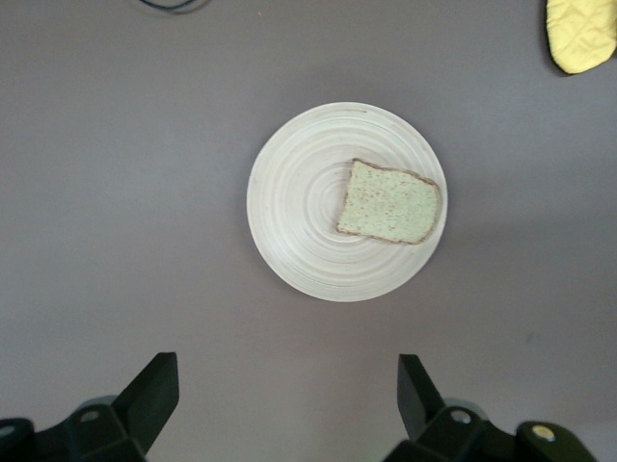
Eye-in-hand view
Guess how far pixel (43,425) is from the lens.
=> 0.687 meters
How far into the scene is pixel (133,269), counting from the camera?
=> 0.634 meters
Work out how far pixel (487,132) is from the camera's viewpoint.
=> 0.581 meters
Say the depth of pixel (118,228).
=> 0.624 meters
